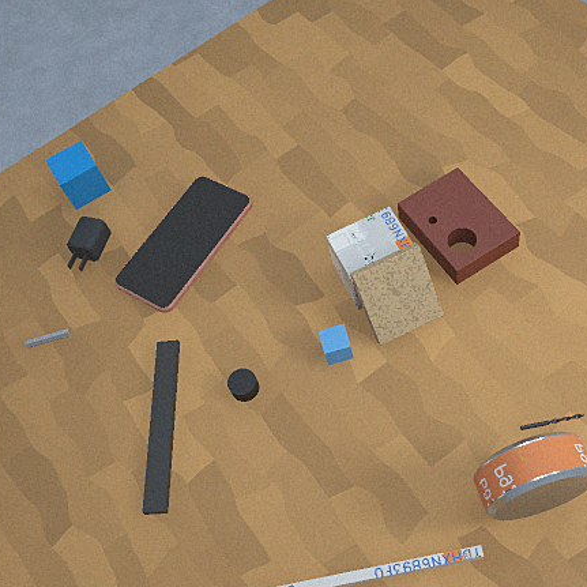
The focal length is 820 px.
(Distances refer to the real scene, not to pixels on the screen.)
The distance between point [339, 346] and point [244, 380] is 3.5 in.
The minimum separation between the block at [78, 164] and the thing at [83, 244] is 1.3 in.
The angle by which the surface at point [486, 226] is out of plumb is 90°.
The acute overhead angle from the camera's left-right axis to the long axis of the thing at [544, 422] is 8°.
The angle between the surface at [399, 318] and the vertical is 36°.
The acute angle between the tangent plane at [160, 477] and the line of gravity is 89°.
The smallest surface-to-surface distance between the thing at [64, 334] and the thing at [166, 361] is 3.5 in.
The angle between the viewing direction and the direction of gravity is 32°.
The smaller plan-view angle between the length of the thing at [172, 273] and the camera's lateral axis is 56°.
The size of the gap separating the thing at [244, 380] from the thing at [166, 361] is 2.0 in.
